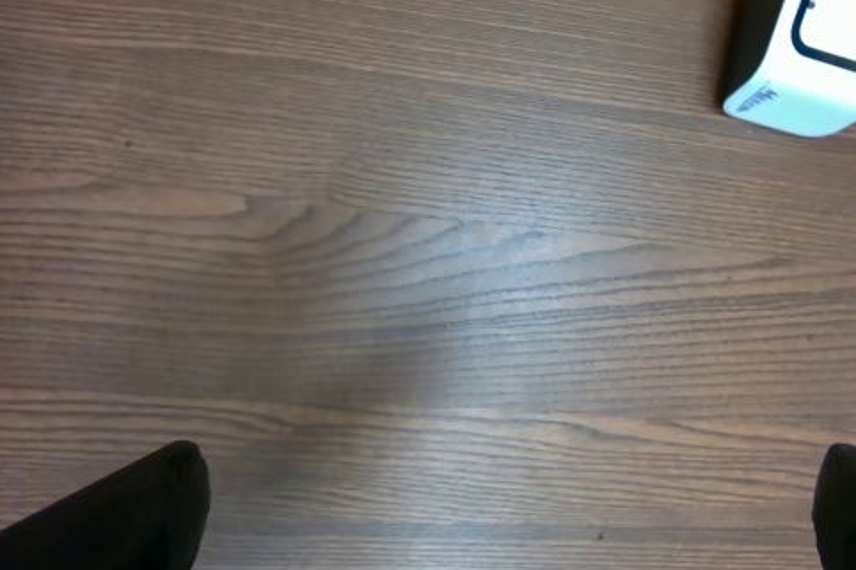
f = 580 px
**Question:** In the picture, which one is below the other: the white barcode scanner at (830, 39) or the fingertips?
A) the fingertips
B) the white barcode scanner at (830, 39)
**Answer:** A)

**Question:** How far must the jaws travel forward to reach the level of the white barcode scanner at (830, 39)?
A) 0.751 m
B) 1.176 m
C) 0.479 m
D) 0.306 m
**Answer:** D)

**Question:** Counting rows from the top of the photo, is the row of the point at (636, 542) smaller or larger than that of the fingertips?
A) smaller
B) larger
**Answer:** B)

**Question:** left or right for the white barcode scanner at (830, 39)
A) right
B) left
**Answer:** A)

